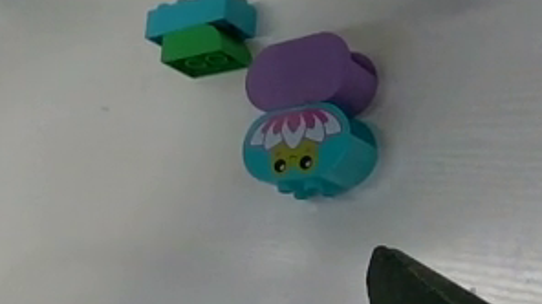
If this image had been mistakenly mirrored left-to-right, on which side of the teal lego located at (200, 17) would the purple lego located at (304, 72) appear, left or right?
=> left
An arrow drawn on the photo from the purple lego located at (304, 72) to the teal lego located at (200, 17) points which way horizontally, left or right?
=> left
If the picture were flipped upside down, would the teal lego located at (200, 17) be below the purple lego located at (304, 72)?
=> yes
